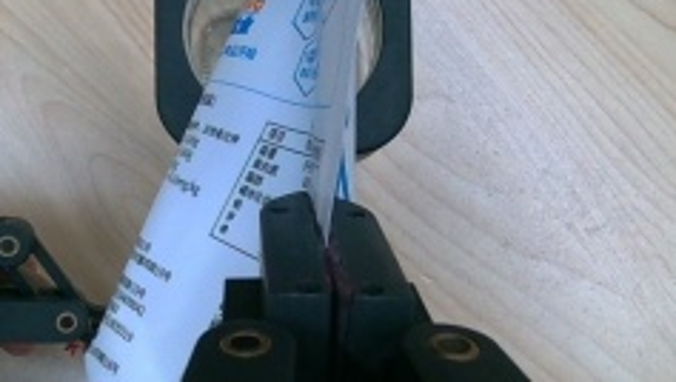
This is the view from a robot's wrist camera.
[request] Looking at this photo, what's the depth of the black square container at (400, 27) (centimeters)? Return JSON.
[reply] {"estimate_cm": 18.2}
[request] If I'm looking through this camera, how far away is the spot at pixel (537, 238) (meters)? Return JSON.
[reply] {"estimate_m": 0.267}
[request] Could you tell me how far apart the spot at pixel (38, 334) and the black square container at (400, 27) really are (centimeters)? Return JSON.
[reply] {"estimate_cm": 12.7}
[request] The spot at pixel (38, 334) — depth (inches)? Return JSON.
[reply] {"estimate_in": 5.3}
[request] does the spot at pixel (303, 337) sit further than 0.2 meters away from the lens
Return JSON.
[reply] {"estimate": false}
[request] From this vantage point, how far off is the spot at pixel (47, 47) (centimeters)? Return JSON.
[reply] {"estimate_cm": 25.0}
